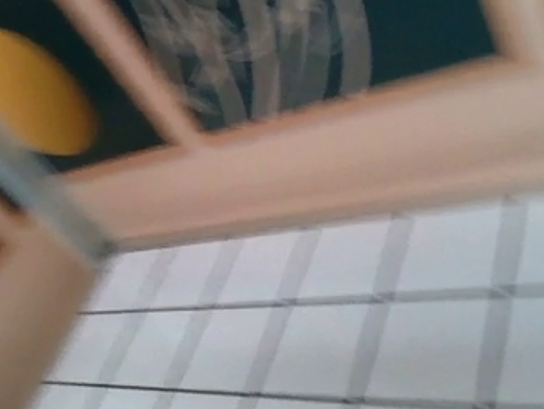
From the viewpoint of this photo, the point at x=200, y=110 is 67.6cm away.
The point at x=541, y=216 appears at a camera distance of 55.4cm.
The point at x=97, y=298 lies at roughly 80.2cm from the camera.
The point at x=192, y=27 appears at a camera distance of 60.4cm.
